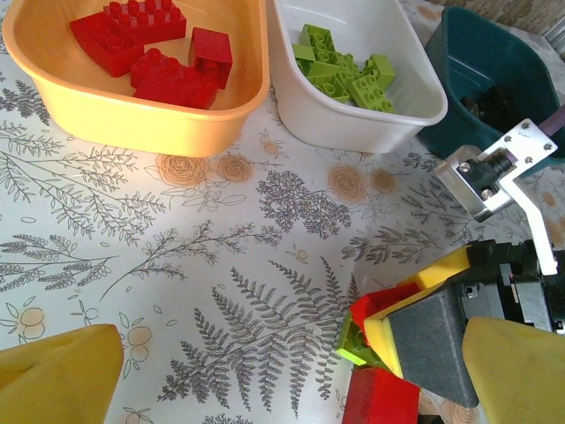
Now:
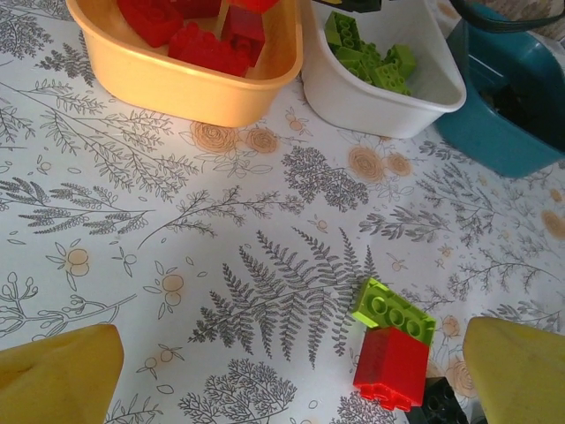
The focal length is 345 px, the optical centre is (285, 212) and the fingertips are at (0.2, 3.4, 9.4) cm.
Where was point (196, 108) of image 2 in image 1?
[160, 141]
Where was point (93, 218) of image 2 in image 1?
[49, 271]
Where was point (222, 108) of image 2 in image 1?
[188, 140]
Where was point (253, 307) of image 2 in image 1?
[229, 355]
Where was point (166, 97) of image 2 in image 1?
[127, 133]
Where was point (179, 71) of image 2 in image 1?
[137, 109]
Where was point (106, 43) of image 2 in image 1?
[56, 87]
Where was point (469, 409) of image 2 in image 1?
out of view
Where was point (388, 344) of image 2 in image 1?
[376, 384]
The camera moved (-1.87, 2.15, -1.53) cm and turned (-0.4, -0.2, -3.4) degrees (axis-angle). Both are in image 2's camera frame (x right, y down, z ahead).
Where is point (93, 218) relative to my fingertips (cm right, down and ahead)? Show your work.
Match in image 1: (49, 271)
Lens distortion: small
Without the rotation = (49, 271) rotated by (0.4, 0.2, 3.4) degrees = (48, 254)
Shift in x = 48 − 93 = -45 px
Pixels from centre = 48 − 285 = -237 px
Depth = (focal length × move right − pixels from centre × move ahead) / shift = (345 × (-1.87) − (-237) × (-1.53)) / (-45) = (-645.15 − 362.61) / (-45) = -1007.76 / (-45) = 22.4 cm
Right of the camera = (x − centre x) × depth / focal length = (93 − 285) × 22.4 / 345 = -12.5 cm
Down from the camera = (y − centre y) × depth / focal length = (218 − 212) × 22.4 / 345 = 0.4 cm
Offset = (right, down, depth) − fingertips = (-12.5, 0.4, 22.4) − (0.2, 3.4, 9.4) = (-12.7, -3.0, 13.0) cm
Between the fingers? no
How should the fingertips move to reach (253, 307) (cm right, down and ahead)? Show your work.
Match in image 1: (229, 355)
Lens distortion: small
Without the rotation = (229, 355) rotated by (0.4, 0.2, 3.4) degrees = (222, 349)
Shift in y = 349 − 307 = 42 px
Pixels from centre = 349 − 212 = 137 px
Depth = (focal length × move down − pixels from centre × move ahead) / shift = (345 × 2.15 − 137 × (-1.53)) / 42 = (741.75 − (-209.61)) / 42 = 951.36 / 42 = 22.7 cm
Right of the camera = (x − centre x) × depth / focal length = (253 − 285) × 22.7 / 345 = -2.1 cm
Down from the camera = (y − centre y) × depth / focal length = (307 − 212) × 22.7 / 345 = 6.3 cm
Offset = (right, down, depth) − fingertips = (-2.1, 6.3, 22.7) − (0.2, 3.4, 9.4) = (-2.3, 2.9, 13.3) cm
Between the fingers? no
